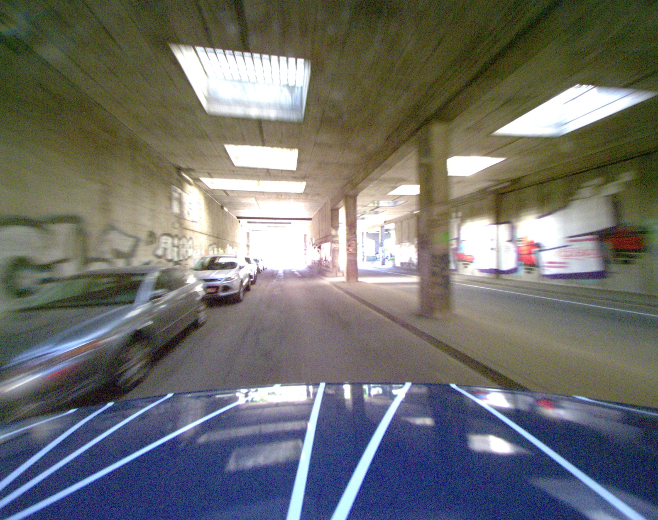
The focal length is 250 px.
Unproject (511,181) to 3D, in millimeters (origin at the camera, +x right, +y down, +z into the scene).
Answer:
(8760, -3778, 12340)

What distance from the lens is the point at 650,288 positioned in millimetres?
8282

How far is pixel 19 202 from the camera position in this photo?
389cm

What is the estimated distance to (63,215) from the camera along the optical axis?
471 centimetres

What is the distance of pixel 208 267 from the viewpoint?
10.3m

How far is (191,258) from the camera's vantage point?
1136 centimetres

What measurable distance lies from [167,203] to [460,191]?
46.6 ft

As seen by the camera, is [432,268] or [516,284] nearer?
[432,268]

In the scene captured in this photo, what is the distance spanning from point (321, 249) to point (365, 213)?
222 inches

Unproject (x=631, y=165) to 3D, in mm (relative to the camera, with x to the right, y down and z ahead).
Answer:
(9977, -3142, 8587)

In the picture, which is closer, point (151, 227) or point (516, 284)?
point (151, 227)

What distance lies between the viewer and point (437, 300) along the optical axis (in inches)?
209

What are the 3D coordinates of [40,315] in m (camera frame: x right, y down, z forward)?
(-3.64, 0.70, 3.12)

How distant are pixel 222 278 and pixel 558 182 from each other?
13.8m

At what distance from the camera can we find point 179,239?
9.99 metres

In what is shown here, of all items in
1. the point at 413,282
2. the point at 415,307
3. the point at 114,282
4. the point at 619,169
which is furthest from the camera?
the point at 413,282

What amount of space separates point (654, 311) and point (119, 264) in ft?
47.2

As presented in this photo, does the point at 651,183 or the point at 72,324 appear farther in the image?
the point at 651,183

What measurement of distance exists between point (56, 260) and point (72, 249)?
44 cm

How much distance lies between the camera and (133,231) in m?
6.99

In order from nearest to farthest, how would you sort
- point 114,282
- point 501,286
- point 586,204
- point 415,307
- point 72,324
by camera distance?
point 72,324 → point 114,282 → point 415,307 → point 586,204 → point 501,286

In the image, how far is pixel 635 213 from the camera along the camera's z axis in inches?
336

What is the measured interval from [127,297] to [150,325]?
2270 millimetres
